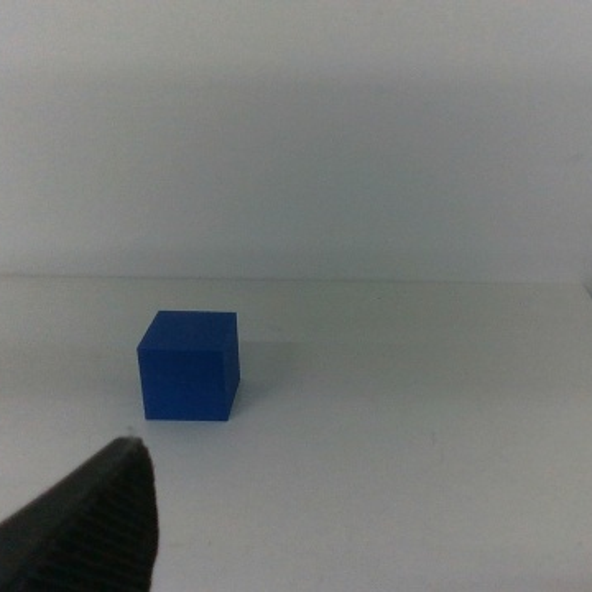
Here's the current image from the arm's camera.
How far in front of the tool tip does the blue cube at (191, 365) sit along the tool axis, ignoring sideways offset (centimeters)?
Roughly 29.5 cm

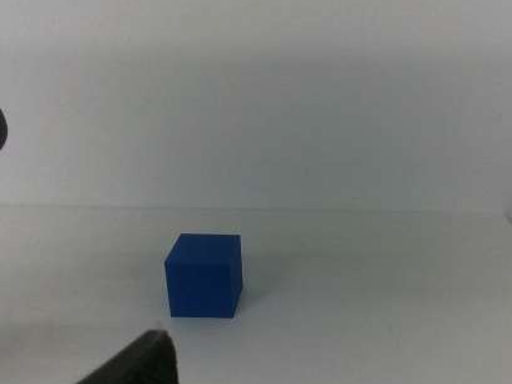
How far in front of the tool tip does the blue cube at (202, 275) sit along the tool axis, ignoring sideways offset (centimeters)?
Roughly 29.6 cm

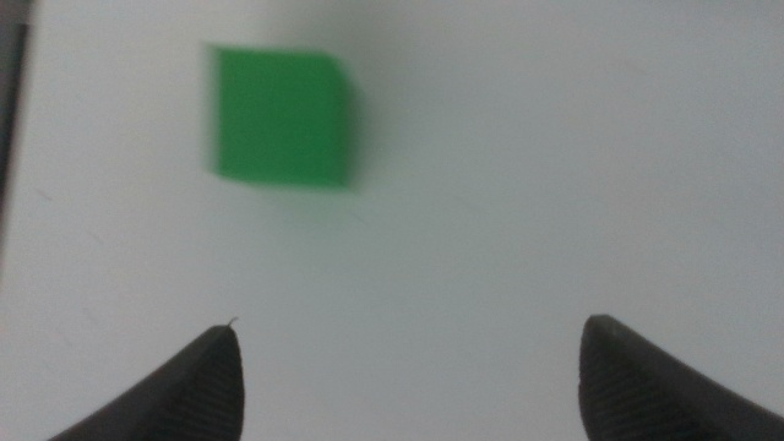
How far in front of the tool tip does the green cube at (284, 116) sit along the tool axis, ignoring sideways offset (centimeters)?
Roughly 10.6 cm

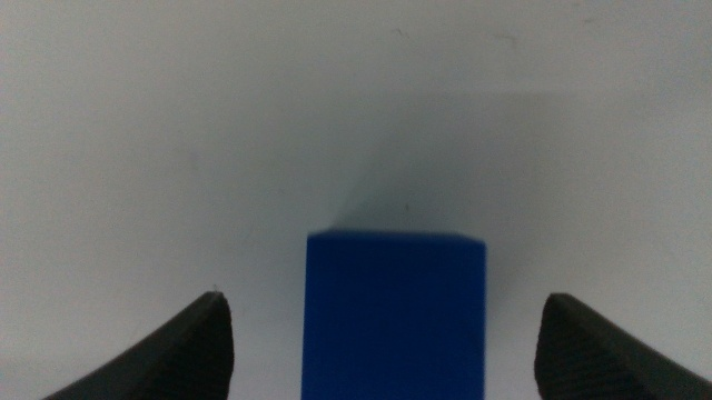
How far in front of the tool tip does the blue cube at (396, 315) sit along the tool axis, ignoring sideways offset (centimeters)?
Roughly 1.4 cm

